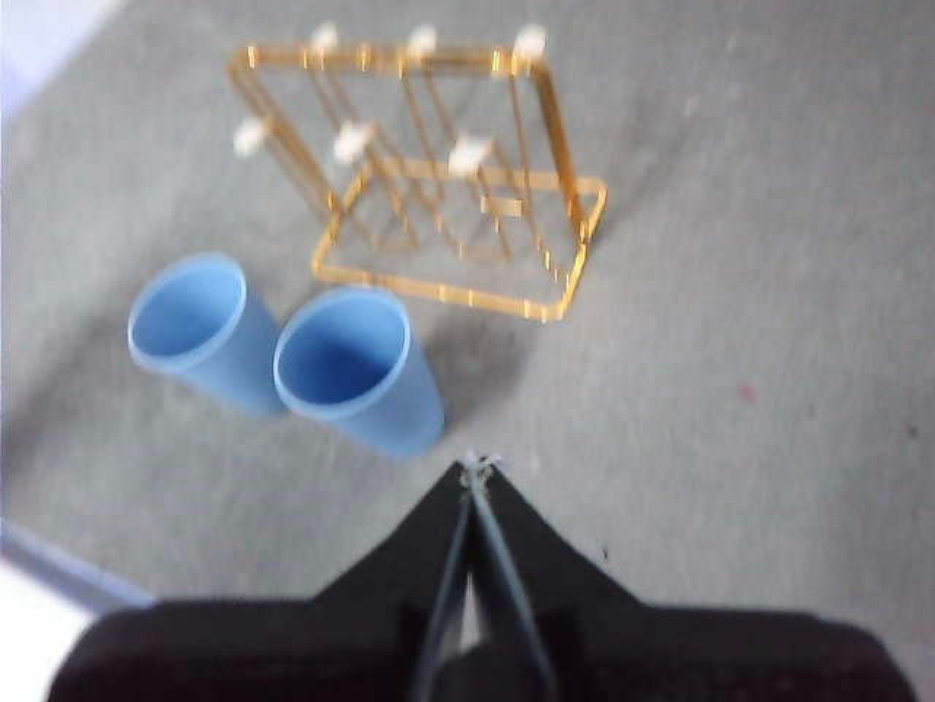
Give the depth of the pale blue cup @ (x=352, y=372) relative to the camera. (in inches) Tell me briefly.
About 18 in.
Determine the physical width of the pale blue cup @ (x=352, y=372). (in inches) Tell me briefly.
Probably around 3 in.
